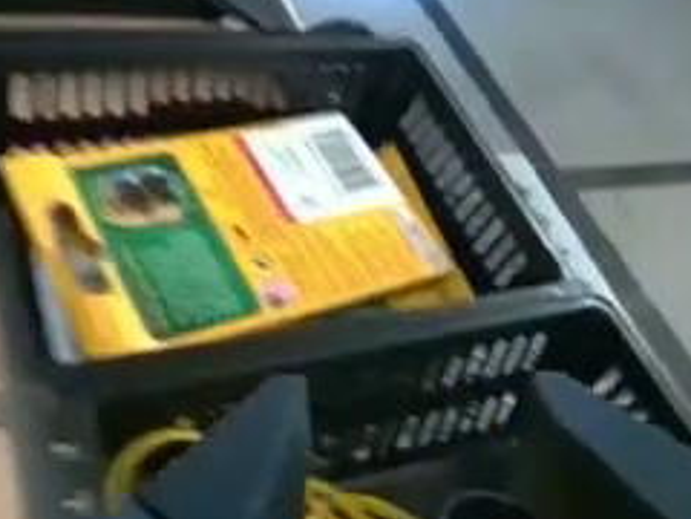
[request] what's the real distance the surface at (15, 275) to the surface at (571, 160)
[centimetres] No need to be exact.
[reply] 203
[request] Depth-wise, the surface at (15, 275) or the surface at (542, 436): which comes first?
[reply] surface at (542, 436)
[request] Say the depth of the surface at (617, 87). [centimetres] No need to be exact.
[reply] 243
